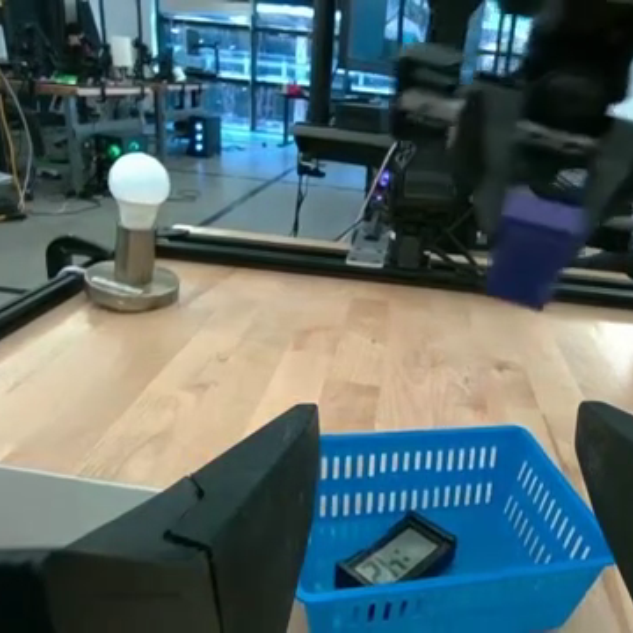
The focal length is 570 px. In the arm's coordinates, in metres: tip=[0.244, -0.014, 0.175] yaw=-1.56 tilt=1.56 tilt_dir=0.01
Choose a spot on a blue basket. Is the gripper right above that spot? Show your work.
Blue basket: pixel (477, 477)
Spot straight below the gripper: below the picture
Offset right in the picture ≈ 0.056 m
Offset up in the picture ≈ 0.203 m
Picture right, in the arm's axes = (cos(yaw), sin(yaw)) = (cos(-1.56), sin(-1.56)) = (0.011, -1.000)
Picture up, in the arm's axes = (-sin(yaw), cos(yaw)) = (1.000, 0.011)
Move = offset right × picture right + offset up × picture up = 0.056 × (0.011, -1.000) + 0.203 × (1.000, 0.011) = (0.204, -0.054) m
New position = tip + move = (0.244, -0.014) + (0.204, -0.054) = (0.448, -0.068) m
Length of the move = √(0.204² + (-0.054)²) = 0.211 m
Lined up (within 0.02 m)? 0.211 ≥ 0.02, so no
